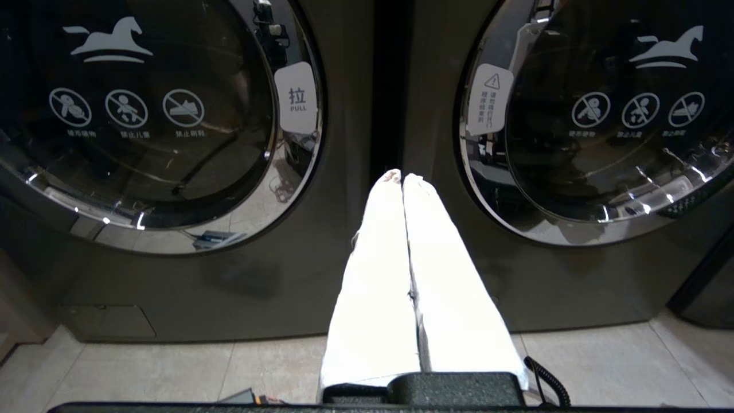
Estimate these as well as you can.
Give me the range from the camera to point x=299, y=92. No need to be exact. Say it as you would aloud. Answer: five hundred eight millimetres
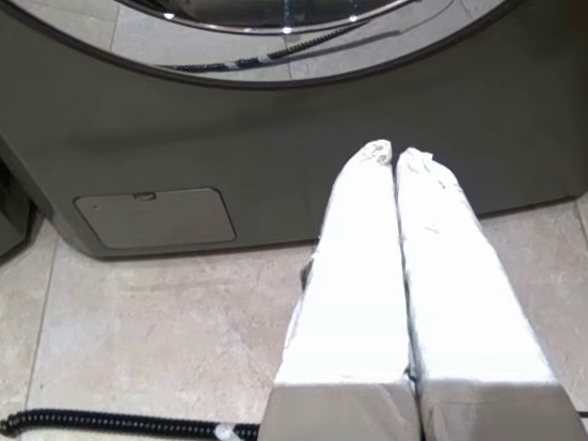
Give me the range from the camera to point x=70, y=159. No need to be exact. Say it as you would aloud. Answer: six hundred ninety-nine millimetres
